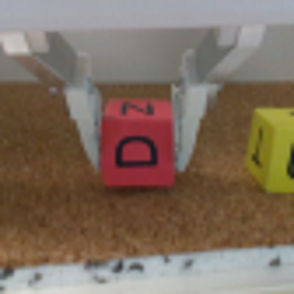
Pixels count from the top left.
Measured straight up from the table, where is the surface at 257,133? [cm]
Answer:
2.6
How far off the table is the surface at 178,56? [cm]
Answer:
2.8
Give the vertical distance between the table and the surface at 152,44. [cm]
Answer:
4.2
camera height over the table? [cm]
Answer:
9.1
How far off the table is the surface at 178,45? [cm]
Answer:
4.1
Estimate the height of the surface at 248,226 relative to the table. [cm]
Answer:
0.0
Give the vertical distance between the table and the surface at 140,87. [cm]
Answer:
0.0
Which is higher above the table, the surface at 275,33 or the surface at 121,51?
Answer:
surface at 275,33
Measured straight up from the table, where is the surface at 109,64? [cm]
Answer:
1.9
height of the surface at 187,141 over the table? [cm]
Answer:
2.9
